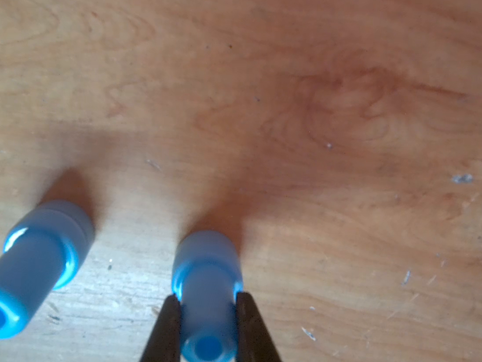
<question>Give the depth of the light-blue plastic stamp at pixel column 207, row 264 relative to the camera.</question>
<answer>10.0 cm</answer>
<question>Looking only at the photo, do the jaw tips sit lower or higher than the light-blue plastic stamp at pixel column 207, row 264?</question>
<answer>lower</answer>
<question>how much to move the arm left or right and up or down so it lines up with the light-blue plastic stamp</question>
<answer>0.2 cm left and 0.9 cm up</answer>
